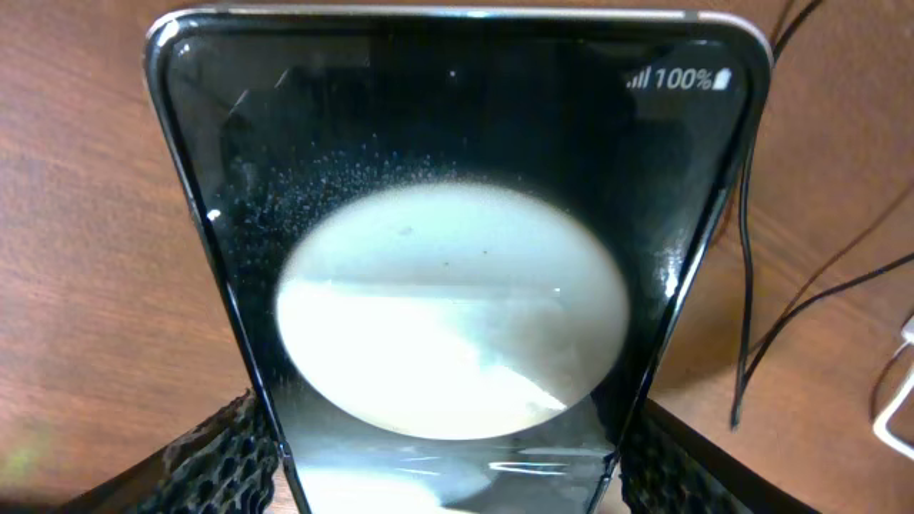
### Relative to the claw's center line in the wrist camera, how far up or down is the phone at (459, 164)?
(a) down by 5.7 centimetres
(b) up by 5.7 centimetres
(b) up by 5.7 centimetres

